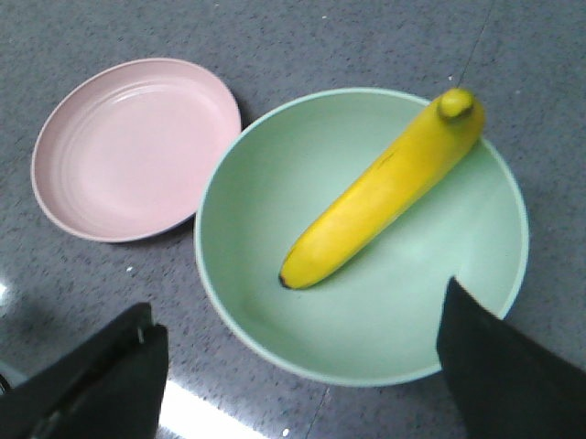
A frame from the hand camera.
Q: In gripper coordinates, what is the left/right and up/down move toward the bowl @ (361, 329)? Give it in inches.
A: In the gripper's frame, pointing the fingers straight at the bowl @ (361, 329) calls for a shift of 1.7 in to the right and 4.3 in down.
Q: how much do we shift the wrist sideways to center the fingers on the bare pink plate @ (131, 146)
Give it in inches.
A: For the bare pink plate @ (131, 146): 6.2 in to the left.
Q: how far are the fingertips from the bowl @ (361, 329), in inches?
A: 7.7 in, roughly.
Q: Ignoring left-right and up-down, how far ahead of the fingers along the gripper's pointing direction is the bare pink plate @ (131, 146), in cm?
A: Roughly 32.5 cm ahead of the tips.
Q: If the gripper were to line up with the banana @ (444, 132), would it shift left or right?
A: The banana @ (444, 132)? right.
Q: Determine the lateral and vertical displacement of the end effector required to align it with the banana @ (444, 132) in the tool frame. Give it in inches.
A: The in-plane displacement from the gripper axis to the banana @ (444, 132) amounts to 3.2 in to the right and 0.9 in up.
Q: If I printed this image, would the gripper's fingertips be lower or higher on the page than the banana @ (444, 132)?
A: In the image, the gripper's fingertips appear lower than the banana @ (444, 132).
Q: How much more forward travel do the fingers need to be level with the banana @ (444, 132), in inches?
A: 6.1 in more.
